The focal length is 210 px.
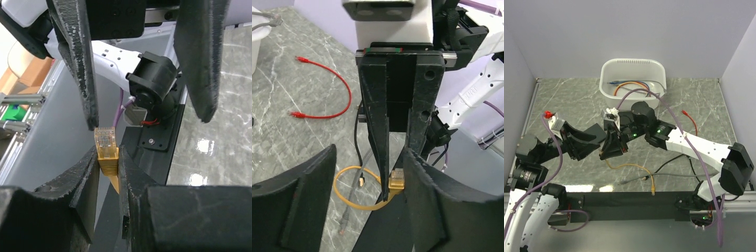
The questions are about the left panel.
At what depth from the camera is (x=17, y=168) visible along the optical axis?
630 millimetres

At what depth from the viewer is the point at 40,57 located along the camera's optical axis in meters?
0.457

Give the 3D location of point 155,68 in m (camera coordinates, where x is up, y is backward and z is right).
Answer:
(0.101, -0.363, 0.051)

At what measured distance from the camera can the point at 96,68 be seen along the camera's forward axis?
1.352ft

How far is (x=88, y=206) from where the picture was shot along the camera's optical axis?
3.33 inches

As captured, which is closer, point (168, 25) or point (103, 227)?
point (103, 227)

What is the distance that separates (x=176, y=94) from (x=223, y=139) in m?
0.146

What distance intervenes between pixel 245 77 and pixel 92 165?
0.437 metres

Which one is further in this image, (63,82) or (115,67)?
(63,82)

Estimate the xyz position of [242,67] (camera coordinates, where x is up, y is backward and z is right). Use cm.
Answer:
(12.5, -44.8, 24.8)

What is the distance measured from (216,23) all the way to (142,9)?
61 mm

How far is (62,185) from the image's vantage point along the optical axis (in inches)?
3.05

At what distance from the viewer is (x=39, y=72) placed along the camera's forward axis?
1.107 meters

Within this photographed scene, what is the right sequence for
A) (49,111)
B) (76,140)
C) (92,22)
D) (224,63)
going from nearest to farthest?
(92,22) → (224,63) → (76,140) → (49,111)

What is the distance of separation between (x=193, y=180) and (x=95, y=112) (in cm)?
33.5

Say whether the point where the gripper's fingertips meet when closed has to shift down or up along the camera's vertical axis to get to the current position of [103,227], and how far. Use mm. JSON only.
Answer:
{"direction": "down", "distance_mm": 185}

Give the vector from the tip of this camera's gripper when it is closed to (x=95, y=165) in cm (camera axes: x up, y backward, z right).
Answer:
(-0.4, 3.5, -0.4)

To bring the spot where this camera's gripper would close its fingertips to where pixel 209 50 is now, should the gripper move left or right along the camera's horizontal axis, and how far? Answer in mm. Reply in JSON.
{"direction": "right", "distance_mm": 49}

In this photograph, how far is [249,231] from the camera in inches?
1.21

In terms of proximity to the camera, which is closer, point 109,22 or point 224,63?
point 109,22

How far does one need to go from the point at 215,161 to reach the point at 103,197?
0.778 ft

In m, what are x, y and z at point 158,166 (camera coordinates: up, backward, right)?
(-0.082, -0.424, 0.065)

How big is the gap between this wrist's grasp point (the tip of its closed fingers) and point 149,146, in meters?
0.304

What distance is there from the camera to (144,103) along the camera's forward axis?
39.5 centimetres

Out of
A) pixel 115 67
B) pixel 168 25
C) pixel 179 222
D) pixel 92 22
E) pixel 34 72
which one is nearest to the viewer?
pixel 179 222

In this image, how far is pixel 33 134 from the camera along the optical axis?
67.6 centimetres

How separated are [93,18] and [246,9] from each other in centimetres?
53.7
